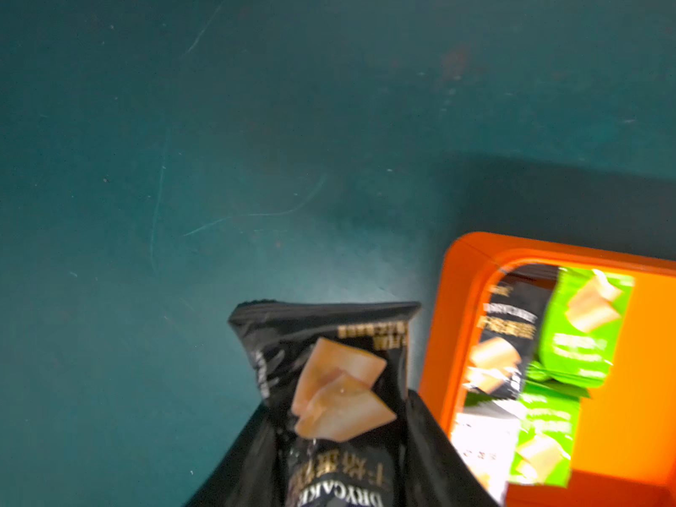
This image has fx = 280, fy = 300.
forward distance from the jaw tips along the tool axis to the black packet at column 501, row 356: 54 millimeters.
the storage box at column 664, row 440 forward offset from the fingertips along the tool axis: 55 millimeters.
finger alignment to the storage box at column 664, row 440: Right 219 millimeters, down 110 millimeters.
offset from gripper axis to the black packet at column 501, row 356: Right 87 millimeters, down 34 millimeters.
